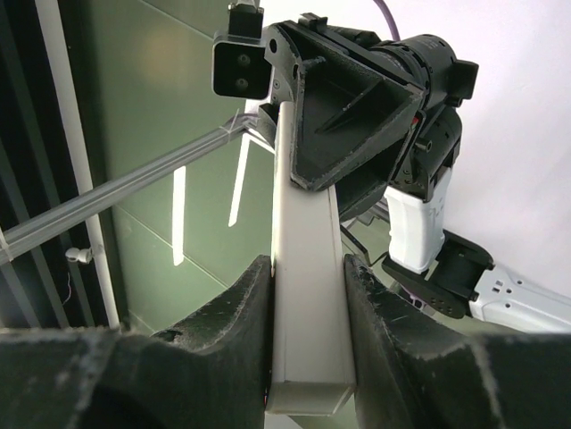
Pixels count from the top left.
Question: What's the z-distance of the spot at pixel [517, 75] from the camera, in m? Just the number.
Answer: 0.583

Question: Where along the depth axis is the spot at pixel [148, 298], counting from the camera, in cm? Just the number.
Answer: 260.2

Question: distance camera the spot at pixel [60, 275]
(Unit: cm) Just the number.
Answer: 250.7

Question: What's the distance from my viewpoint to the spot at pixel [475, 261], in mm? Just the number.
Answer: 484

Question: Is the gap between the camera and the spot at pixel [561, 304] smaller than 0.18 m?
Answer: No

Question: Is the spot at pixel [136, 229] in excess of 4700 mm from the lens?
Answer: No

